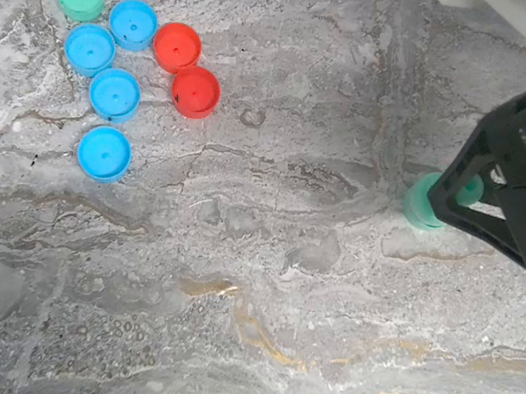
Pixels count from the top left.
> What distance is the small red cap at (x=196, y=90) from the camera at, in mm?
That's 258 mm.
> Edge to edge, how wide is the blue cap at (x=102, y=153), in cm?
It measures about 2.6 cm.
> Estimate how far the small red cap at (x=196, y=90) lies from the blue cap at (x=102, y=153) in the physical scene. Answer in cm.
Roughly 5.9 cm.
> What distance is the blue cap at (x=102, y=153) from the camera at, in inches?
Approximately 9.5 in.
